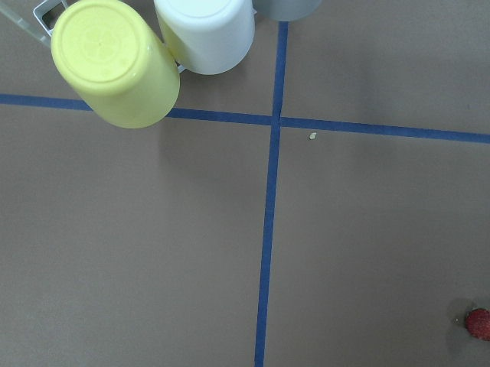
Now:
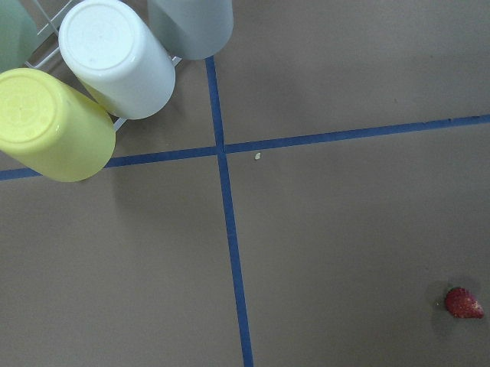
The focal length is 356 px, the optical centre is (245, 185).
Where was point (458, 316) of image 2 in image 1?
[477, 336]
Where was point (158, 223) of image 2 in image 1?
[198, 184]
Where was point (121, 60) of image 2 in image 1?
[215, 11]
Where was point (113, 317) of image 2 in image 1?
[137, 267]
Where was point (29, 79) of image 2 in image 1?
[113, 11]
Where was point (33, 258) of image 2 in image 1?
[67, 193]
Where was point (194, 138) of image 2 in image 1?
[251, 103]
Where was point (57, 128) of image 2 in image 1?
[134, 74]
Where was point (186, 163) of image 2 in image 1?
[238, 128]
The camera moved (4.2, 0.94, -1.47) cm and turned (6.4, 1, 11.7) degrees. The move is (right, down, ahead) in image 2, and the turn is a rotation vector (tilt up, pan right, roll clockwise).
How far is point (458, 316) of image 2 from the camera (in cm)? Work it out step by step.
In image 1: (477, 336)
Lens distortion: small
With the camera's turn undone = (477, 336) rotated by (-6.4, -1, -11.7) degrees = (510, 330)
Parallax in x = 510 - 458 = 52 px
Pixels from centre = 510 - 245 = 265 px
Depth = (focal length * move right - pixels from centre * move ahead) / parallax = (356 * 4.2 - 265 * (-1.47)) / 52 = (1495.2 - (-389.55)) / 52 = 1884.75 / 52 = 36.2 cm
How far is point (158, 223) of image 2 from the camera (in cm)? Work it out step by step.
In image 1: (198, 184)
Lens distortion: small
With the camera's turn undone = (198, 184) rotated by (-6.4, -1, -11.7) degrees = (196, 234)
Parallax in x = 196 - 158 = 38 px
Pixels from centre = 196 - 245 = -49 px
Depth = (focal length * move right - pixels from centre * move ahead) / parallax = (356 * 4.2 - (-49) * (-1.47)) / 38 = (1495.2 - 72.03) / 38 = 1423.17 / 38 = 37.5 cm
